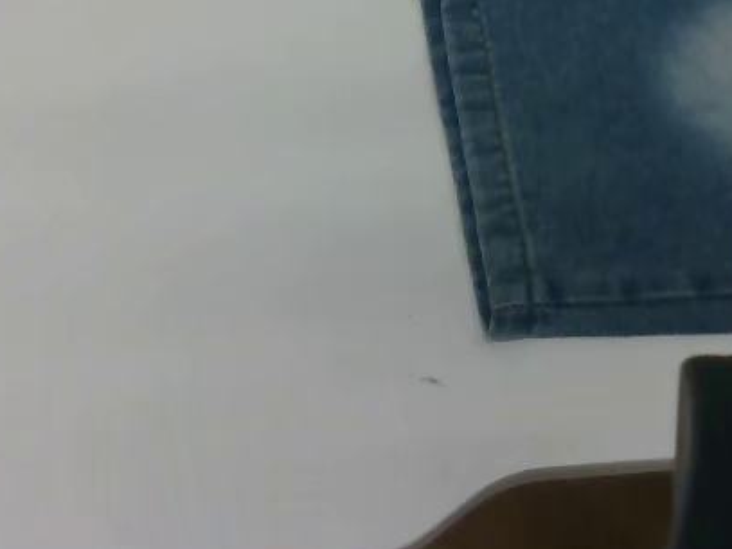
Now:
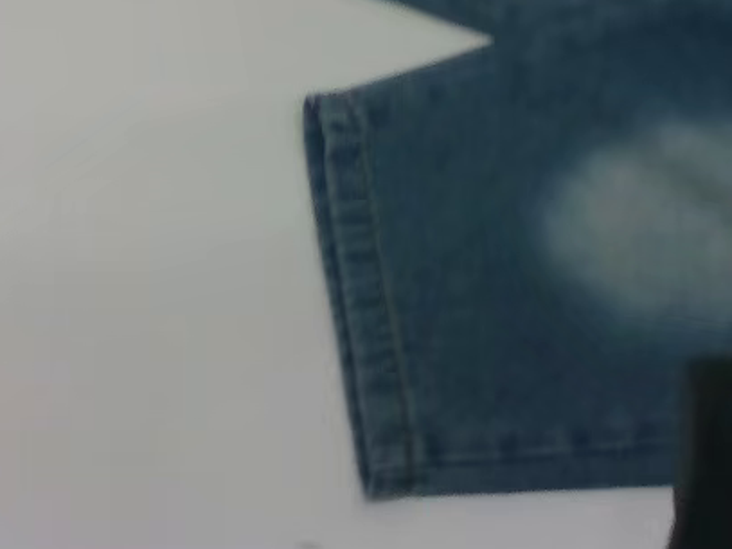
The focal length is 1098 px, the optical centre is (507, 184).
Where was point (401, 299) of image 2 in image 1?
[520, 146]
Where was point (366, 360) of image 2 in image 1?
[485, 206]
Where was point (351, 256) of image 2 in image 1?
[469, 105]
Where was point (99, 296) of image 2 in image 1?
[229, 142]
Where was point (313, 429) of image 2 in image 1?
[436, 269]
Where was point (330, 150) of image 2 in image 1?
[446, 1]
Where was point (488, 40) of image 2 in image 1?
out of view
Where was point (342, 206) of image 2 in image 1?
[460, 56]
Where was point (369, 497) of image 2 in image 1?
[489, 335]
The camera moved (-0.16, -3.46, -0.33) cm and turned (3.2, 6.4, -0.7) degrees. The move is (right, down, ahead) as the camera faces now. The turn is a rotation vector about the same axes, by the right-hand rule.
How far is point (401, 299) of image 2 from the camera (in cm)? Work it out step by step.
In image 1: (520, 146)
Lens distortion: small
With the camera's turn undone = (520, 146) rotated by (-3.2, -6.4, 0.7) degrees = (397, 207)
Disparity in y = 207 - 299 = -92 px
Pixels from centre = 207 - 184 = 23 px
Depth = (focal length * move down - pixels from centre * move ahead) / disparity = (1098 * (-3.46) - 23 * (-0.33)) / (-92) = (-3799.08 - (-7.59)) / (-92) = -3791.49 / (-92) = 41.2 cm
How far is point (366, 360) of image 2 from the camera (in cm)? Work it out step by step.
In image 1: (485, 206)
Lens distortion: small
With the camera's turn undone = (485, 206) rotated by (-3.2, -6.4, 0.7) degrees = (361, 267)
Disparity in y = 267 - 360 = -93 px
Pixels from centre = 267 - 184 = 83 px
Depth = (focal length * move down - pixels from centre * move ahead) / disparity = (1098 * (-3.46) - 83 * (-0.33)) / (-93) = (-3799.08 - (-27.39)) / (-93) = -3771.69 / (-93) = 40.6 cm
